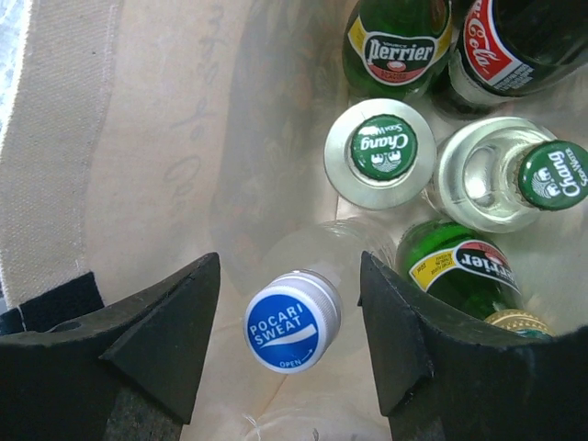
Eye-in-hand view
- Please tell me whether the surface at (424,22) or the surface at (417,308) is farther from the camera.
= surface at (424,22)
- Please tell me whether the surface at (506,189) or the surface at (533,239) is farther from the camera.
= surface at (533,239)
- Please tell me whether the surface at (379,73) or the surface at (62,257) is farther from the camera.
= surface at (379,73)
- Is the separation between the surface at (416,254) and the camera under 50 centimeters? Return a boolean.
= true
